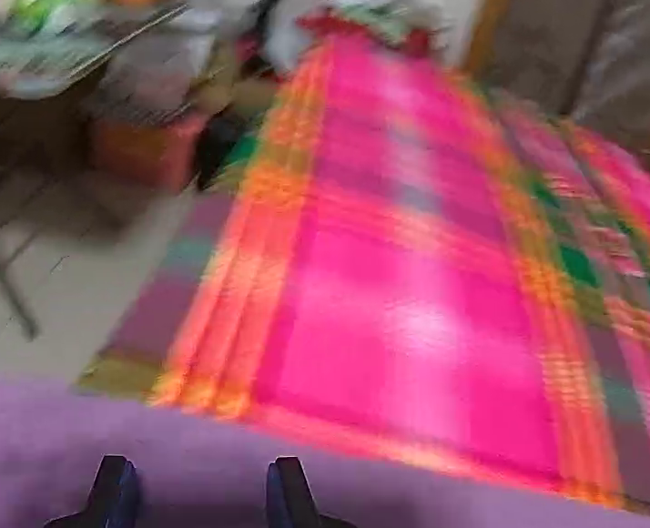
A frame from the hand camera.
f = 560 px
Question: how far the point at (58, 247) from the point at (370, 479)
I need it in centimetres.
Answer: 124.3

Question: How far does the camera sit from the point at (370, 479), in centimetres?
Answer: 13.9

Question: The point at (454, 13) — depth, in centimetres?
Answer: 152.8

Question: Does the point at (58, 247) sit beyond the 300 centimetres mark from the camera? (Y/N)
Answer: N

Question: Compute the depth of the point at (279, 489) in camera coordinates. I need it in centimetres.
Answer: 10.4

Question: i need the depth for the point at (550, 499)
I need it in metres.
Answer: 0.151

